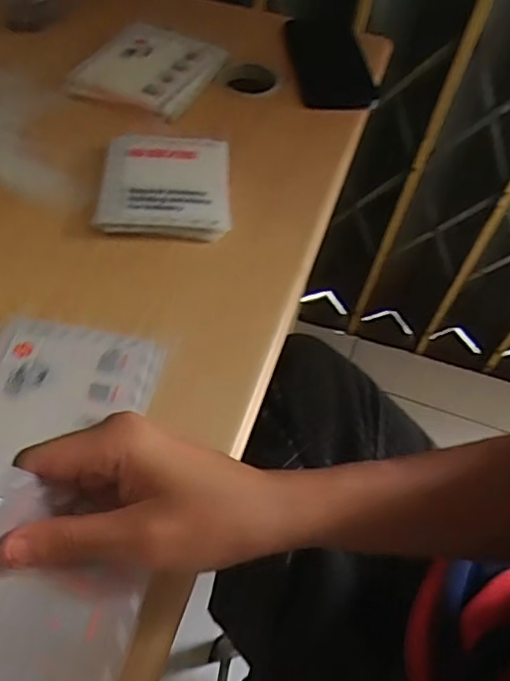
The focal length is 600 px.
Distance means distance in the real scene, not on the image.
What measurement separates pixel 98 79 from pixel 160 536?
48.4cm

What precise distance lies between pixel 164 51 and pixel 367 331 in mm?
958

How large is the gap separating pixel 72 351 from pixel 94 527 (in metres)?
0.187

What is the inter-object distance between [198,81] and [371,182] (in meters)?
0.616

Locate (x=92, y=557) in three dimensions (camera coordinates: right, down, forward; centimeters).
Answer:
(-6.7, 9.0, 23.5)

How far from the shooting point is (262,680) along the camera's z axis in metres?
0.458

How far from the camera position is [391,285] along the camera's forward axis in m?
1.328

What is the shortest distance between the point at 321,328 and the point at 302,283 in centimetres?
99.3

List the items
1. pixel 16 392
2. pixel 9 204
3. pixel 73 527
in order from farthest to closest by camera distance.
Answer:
pixel 9 204
pixel 16 392
pixel 73 527

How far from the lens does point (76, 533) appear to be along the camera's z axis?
0.229 m

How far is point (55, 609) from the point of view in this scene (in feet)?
0.749

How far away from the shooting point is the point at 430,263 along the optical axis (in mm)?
1250

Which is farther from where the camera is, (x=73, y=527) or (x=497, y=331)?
(x=497, y=331)

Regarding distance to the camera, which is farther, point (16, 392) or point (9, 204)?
point (9, 204)

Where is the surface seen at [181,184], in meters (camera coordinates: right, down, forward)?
(-0.062, -0.126, 0.491)

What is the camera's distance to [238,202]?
1.696 feet

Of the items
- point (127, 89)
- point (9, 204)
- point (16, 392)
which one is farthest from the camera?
point (127, 89)

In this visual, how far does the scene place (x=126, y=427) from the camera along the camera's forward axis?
24.3 cm

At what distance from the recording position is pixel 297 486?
0.894 feet

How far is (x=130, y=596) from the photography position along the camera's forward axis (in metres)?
0.239

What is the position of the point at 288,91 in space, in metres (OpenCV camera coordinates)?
(0.030, -0.245, 0.614)

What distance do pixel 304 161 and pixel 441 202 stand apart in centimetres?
64.4

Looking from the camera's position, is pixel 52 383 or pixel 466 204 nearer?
pixel 52 383
